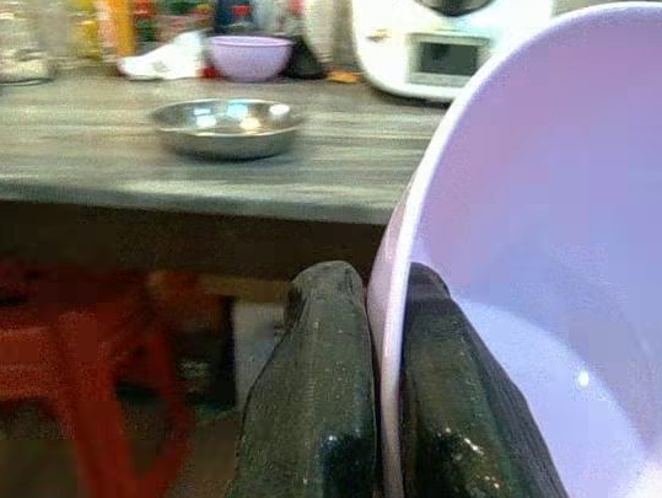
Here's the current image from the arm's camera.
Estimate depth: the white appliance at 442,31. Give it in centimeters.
75 cm.
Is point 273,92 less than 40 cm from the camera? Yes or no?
No.
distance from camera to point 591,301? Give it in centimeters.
14 cm.
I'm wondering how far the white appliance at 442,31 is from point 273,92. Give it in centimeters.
27 cm.
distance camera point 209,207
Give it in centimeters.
40 cm.
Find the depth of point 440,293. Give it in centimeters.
8 cm.
